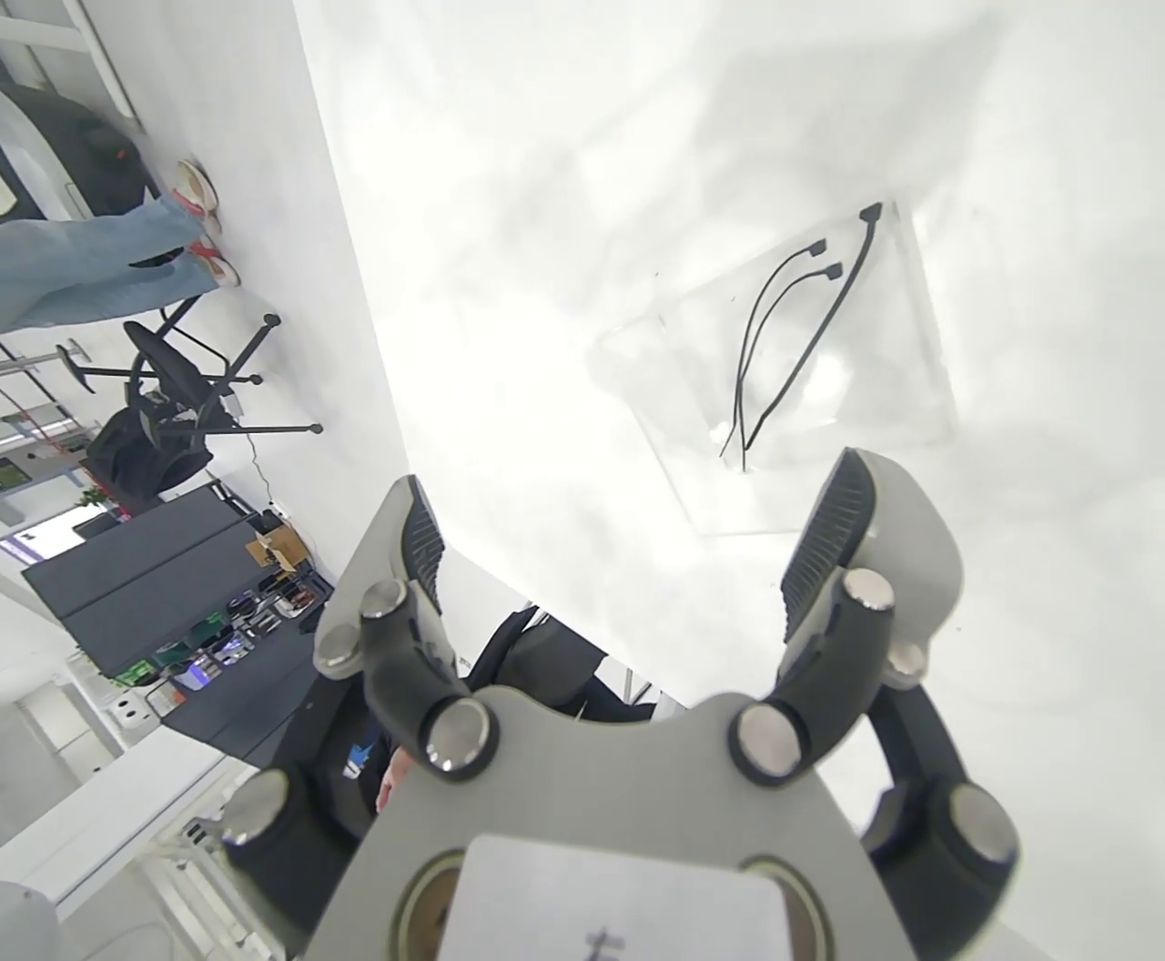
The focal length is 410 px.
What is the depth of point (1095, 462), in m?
0.127
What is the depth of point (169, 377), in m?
1.718
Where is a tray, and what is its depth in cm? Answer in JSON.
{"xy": [938, 382], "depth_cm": 13.7}
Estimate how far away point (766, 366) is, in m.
0.162
